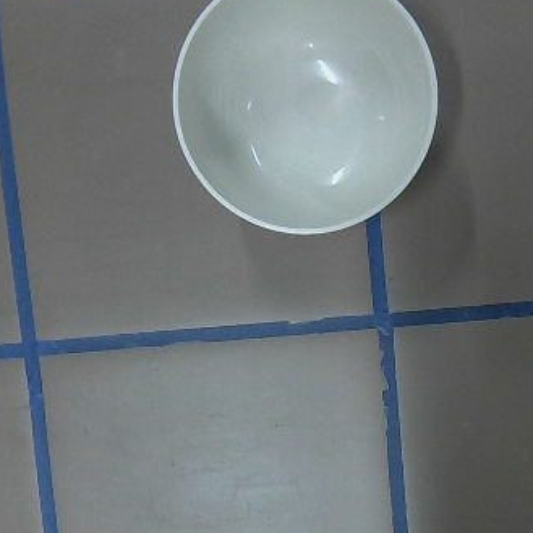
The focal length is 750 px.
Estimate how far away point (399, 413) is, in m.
0.509
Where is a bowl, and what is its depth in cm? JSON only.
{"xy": [307, 83], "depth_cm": 49.0}
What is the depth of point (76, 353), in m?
0.510
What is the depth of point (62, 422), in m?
0.514
